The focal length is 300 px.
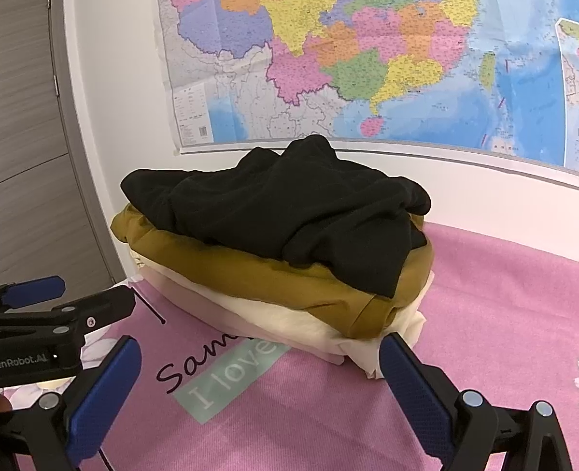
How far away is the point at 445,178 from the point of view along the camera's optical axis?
0.355m

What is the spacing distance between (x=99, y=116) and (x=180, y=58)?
670 millimetres

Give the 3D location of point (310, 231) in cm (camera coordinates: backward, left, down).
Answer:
(-21.2, -1.5, -0.3)

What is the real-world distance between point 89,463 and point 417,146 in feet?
1.655

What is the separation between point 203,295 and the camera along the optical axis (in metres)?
0.301

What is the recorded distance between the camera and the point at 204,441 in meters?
0.185

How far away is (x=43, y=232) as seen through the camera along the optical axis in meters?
0.975

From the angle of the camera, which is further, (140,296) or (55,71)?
(55,71)

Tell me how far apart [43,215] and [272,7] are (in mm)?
1226

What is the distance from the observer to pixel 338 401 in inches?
8.39

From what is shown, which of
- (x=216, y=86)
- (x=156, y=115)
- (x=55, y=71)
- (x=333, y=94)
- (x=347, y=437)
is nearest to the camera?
(x=347, y=437)

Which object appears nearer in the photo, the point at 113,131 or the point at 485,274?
the point at 485,274

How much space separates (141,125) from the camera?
782 millimetres

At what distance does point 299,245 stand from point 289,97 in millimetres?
331

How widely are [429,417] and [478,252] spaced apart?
0.345 metres

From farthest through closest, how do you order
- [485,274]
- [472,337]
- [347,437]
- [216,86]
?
[216,86] > [485,274] > [472,337] > [347,437]

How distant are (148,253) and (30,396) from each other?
0.239m

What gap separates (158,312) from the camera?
1.127ft

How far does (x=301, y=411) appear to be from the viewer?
0.208m

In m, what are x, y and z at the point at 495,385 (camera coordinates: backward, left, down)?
(-0.189, -0.185, 0.124)

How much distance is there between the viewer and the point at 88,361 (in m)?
0.261

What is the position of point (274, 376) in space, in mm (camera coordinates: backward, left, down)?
(-244, 12, 125)

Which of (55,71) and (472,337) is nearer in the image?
(472,337)
